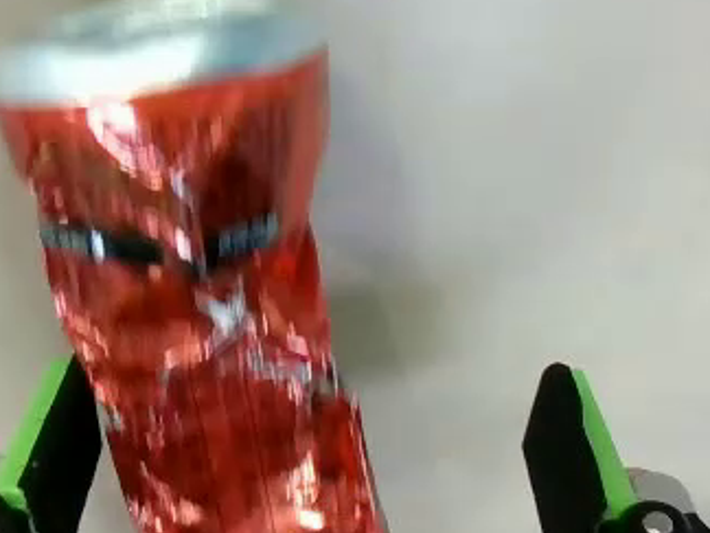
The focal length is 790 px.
### Which object has the greater depth, the crushed red can at (198, 312) or the surface at (498, 38)?
surface at (498, 38)

### What's the spatial distance between the surface at (498, 38) and the crushed red can at (198, 312), in cm? Leave out the unit.
8.3

### The surface at (443, 115) from the surface at (182, 178), distance, in cm? Leave out the unit.
7.1

### Determine whether the surface at (638, 286) is positioned farther from the camera than the surface at (399, 119).
Yes

### What's the camera's distance to the surface at (439, 259), in cm? Leave out the unit.
16.9

### Taking 8 centimetres as the threshold, is the surface at (443, 115) beyond it from the camera?
Yes

